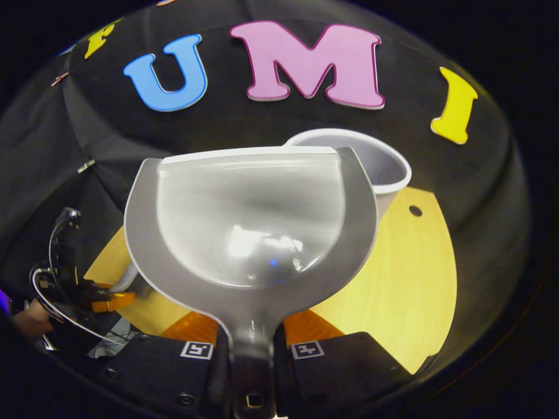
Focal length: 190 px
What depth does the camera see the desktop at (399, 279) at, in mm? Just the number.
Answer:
315
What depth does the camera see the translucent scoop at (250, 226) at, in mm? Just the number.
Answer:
157
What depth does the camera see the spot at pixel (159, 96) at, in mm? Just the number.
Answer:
340
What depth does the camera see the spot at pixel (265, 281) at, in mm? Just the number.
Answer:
140
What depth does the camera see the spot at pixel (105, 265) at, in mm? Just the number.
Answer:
289
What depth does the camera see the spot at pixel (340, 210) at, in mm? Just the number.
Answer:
159
